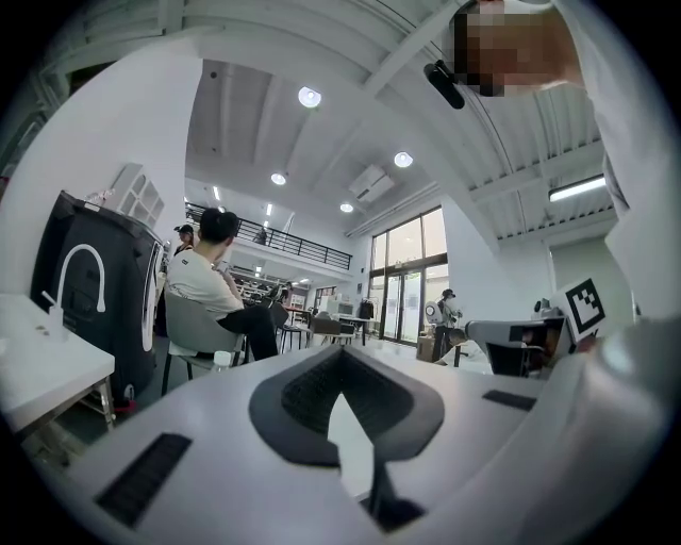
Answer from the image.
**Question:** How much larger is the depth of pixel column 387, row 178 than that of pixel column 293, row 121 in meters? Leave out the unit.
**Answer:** 1.27

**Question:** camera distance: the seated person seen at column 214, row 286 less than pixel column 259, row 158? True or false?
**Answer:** True

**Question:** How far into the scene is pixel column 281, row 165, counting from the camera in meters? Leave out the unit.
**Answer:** 4.72

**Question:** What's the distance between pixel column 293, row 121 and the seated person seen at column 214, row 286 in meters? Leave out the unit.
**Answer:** 5.12

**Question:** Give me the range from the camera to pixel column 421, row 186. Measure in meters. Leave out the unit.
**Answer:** 4.46

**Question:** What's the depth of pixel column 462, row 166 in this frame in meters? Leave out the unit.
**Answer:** 1.46

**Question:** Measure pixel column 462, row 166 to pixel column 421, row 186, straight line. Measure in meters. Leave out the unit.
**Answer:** 3.50

